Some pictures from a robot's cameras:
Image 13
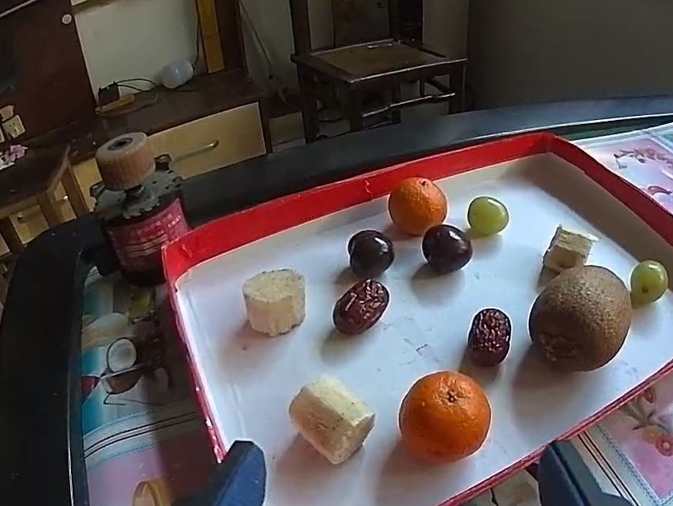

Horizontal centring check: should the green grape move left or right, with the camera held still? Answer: left
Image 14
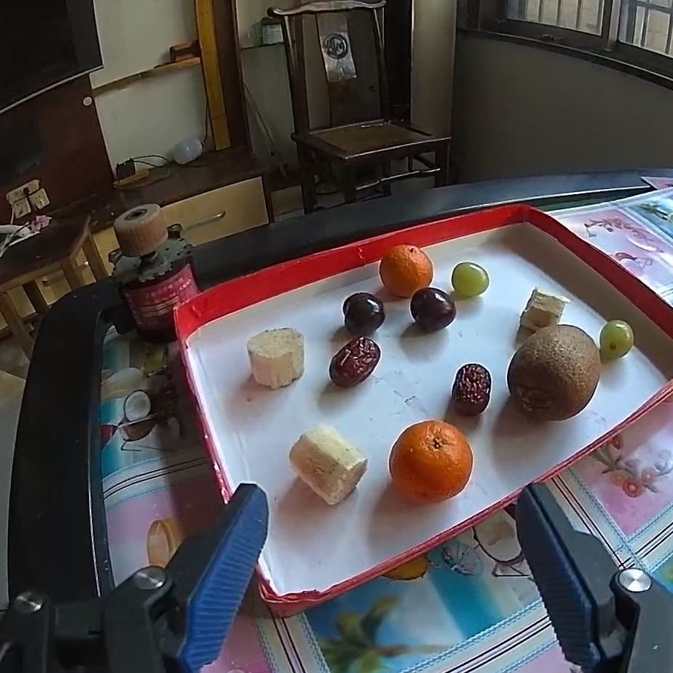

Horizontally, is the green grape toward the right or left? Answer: right
